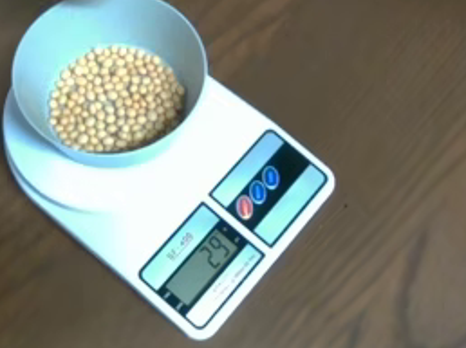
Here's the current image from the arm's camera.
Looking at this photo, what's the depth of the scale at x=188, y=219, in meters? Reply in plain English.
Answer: Seen from the camera, the scale at x=188, y=219 lies at a depth of 0.40 m.
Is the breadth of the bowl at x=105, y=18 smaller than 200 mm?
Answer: Yes.
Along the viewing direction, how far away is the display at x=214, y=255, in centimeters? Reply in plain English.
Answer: In camera coordinates, the display at x=214, y=255 has a depth of 39 cm.
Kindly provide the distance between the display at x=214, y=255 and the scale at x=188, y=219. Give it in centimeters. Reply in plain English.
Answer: The actual distance between the display at x=214, y=255 and the scale at x=188, y=219 is close to 3 cm.
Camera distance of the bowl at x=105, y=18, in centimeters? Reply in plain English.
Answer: From where the picture was taken, the bowl at x=105, y=18 is about 40 cm away.
